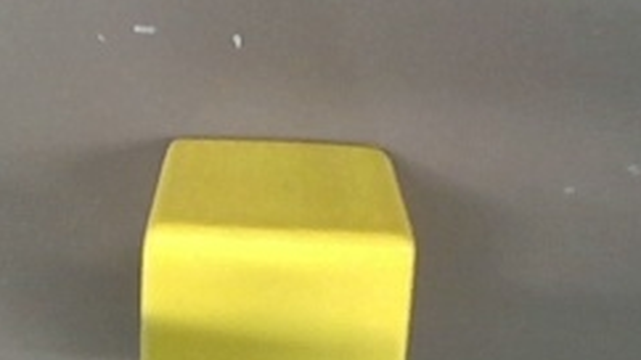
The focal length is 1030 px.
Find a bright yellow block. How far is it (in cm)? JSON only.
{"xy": [279, 239], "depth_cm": 19.1}
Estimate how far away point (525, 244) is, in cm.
24.2
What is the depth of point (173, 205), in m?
0.199
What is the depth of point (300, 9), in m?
0.226
